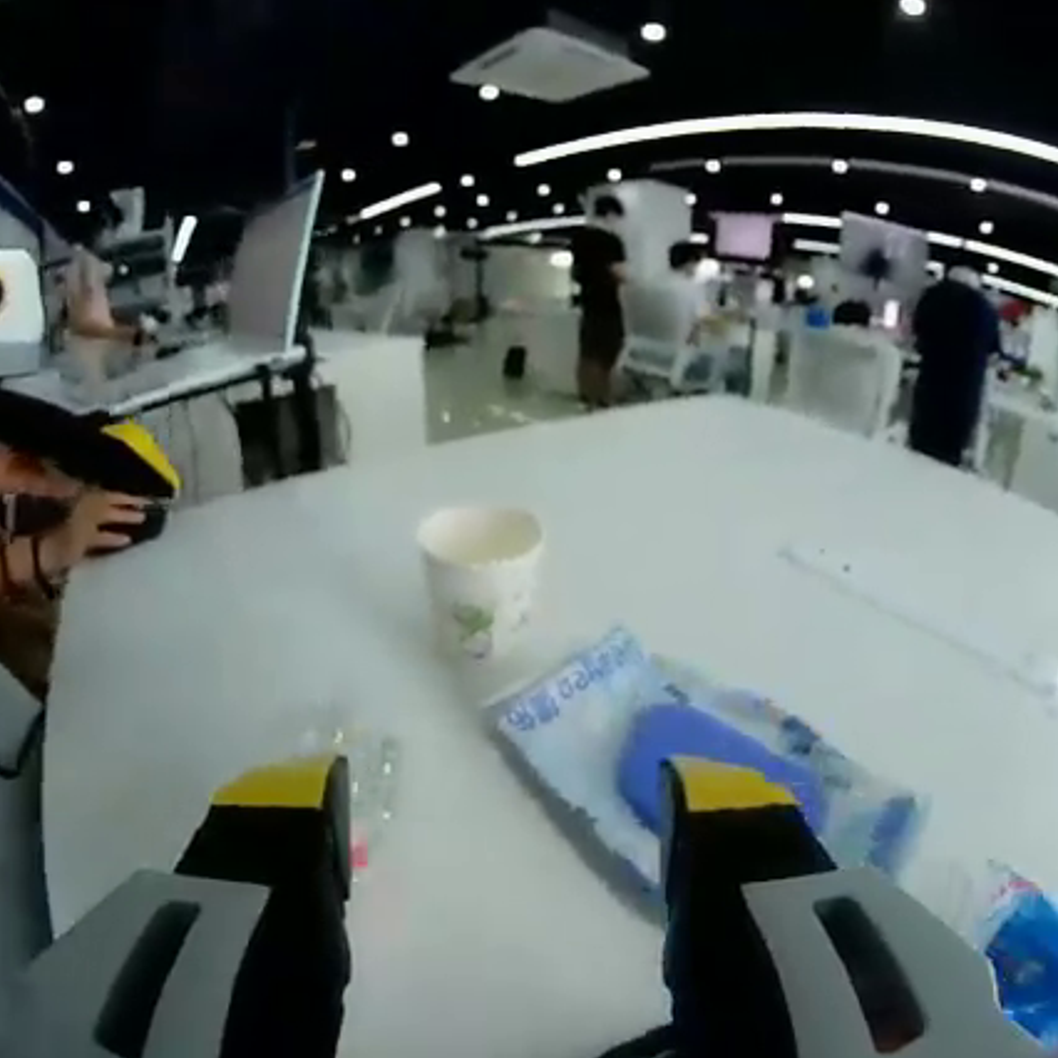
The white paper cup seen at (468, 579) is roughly 5.7 cm across.
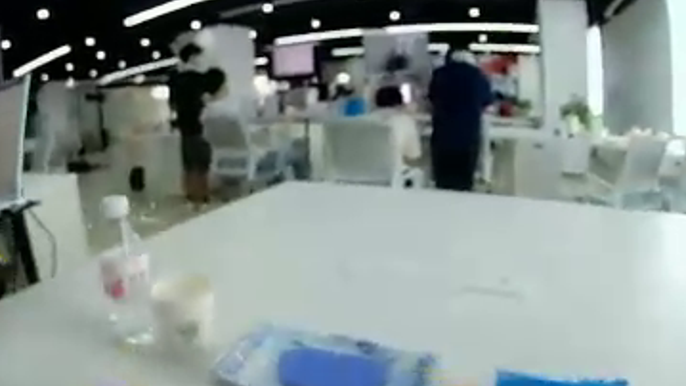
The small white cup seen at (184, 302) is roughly 6.3 cm across.
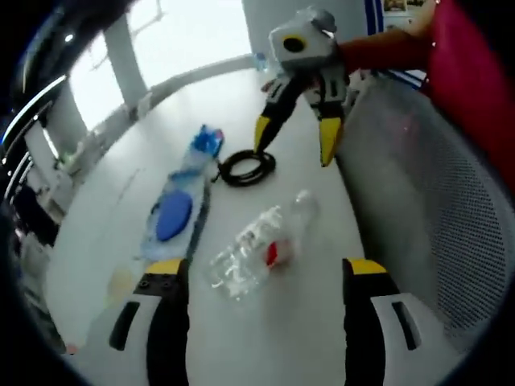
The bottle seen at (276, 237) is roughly 5.7 cm across.
